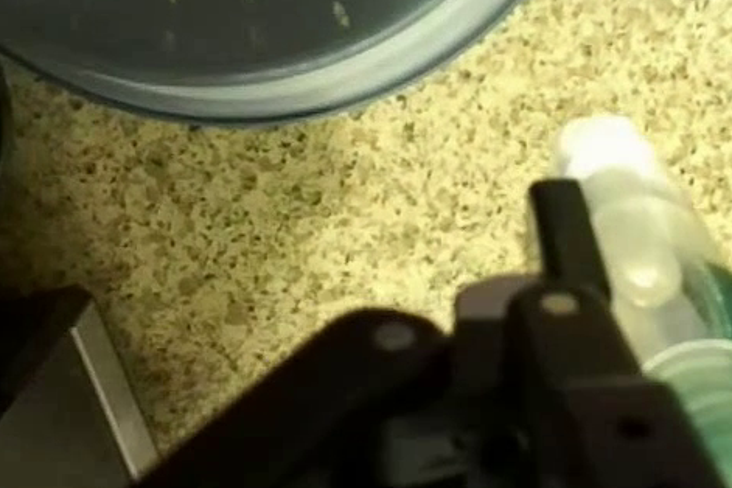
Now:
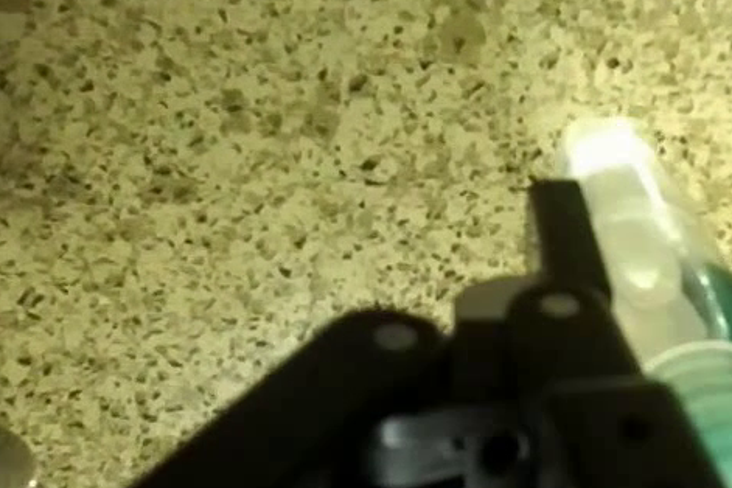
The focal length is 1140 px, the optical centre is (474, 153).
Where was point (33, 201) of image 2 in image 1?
hidden
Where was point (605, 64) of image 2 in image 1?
hidden
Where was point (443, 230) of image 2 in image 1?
hidden
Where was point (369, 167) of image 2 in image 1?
hidden
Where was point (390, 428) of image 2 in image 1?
on the gripper
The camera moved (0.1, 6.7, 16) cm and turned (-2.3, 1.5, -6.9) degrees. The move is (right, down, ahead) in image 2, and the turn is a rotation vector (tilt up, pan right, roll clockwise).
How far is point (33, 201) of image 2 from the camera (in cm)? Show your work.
In image 1: hidden, so can't triangulate
Estimated depth ≈ 27.3 cm
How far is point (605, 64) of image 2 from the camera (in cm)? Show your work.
In image 1: hidden, so can't triangulate
Estimated depth ≈ 27.4 cm
